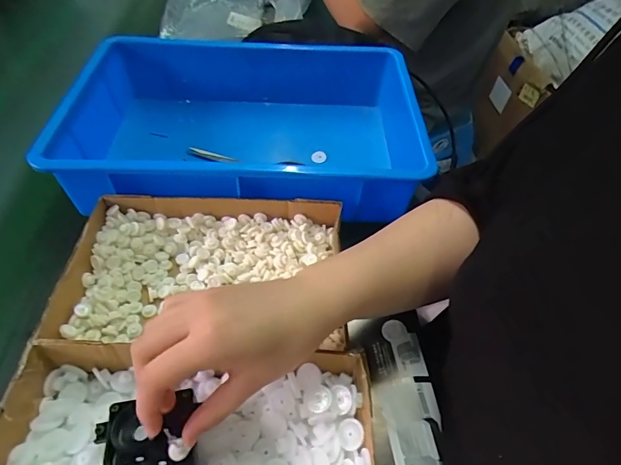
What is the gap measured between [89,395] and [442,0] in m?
0.702

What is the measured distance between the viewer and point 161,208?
0.429m

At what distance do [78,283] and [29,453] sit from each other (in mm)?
143

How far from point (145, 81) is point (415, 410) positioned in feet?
1.733

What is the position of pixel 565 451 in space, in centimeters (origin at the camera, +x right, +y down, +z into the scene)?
(16.5, 14.2, 26.2)

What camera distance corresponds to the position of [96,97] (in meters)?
0.520

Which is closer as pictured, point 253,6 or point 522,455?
point 522,455

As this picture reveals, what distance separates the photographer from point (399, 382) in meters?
0.363

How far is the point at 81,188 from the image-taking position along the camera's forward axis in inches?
16.31

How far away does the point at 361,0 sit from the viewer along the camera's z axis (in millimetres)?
638

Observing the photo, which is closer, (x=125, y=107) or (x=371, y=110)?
(x=125, y=107)

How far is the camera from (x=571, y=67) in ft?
3.842

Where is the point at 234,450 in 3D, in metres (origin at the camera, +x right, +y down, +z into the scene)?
(-0.057, 0.165, 0.308)

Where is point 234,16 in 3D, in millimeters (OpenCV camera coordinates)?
(-135, -386, 725)

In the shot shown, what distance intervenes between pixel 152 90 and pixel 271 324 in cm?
45.3

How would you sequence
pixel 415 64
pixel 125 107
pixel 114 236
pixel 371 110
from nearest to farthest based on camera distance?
pixel 114 236 → pixel 125 107 → pixel 371 110 → pixel 415 64

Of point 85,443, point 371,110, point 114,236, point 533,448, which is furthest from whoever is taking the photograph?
point 371,110

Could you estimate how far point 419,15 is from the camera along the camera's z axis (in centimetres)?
64.8

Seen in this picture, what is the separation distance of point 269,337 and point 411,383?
169mm

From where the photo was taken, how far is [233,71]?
22.29 inches

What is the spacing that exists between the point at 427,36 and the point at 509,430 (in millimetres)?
620

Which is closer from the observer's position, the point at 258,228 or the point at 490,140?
the point at 258,228

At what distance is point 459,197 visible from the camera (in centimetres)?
35.1
